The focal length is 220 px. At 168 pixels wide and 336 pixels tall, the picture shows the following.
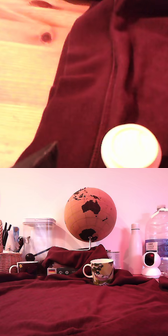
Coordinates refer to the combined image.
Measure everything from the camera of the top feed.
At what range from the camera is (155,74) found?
24.0 cm

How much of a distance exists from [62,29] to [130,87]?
0.455 ft

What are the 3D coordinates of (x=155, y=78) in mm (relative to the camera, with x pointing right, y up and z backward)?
(77, 6, -235)

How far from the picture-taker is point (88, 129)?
7.38 inches

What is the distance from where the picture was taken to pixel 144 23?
30.5 centimetres

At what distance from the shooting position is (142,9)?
30.8 centimetres

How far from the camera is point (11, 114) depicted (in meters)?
0.208

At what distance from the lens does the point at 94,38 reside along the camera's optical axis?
0.277 metres

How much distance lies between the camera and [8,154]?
0.587 feet

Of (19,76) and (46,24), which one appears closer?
(19,76)

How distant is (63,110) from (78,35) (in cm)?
11.4

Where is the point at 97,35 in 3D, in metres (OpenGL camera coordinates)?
(0.017, 0.059, -0.280)

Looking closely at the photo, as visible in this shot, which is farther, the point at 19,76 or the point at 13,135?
the point at 19,76

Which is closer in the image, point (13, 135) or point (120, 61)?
point (13, 135)

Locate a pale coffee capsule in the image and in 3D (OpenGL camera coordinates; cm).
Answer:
(130, 155), at (2.7, -4.2, -12.7)

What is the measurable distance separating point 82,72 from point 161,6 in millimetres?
163

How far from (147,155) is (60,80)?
0.125 metres

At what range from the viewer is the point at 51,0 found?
1.205ft
